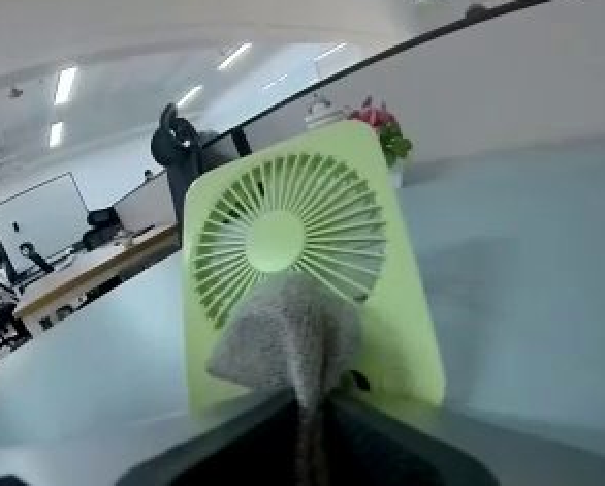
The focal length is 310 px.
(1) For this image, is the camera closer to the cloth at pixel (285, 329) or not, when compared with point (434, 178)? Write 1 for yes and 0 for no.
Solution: 1
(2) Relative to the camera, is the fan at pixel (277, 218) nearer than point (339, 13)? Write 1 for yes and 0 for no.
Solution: 1
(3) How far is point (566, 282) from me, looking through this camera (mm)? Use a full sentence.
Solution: Relative to the camera, point (566, 282) sits at a depth of 158mm.
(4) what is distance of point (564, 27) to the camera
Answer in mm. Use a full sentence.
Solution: In this image, the depth of point (564, 27) is roughly 333mm.
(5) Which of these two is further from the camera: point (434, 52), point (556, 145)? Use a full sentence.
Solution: Out of point (434, 52) and point (556, 145), the one further from the camera is point (434, 52).
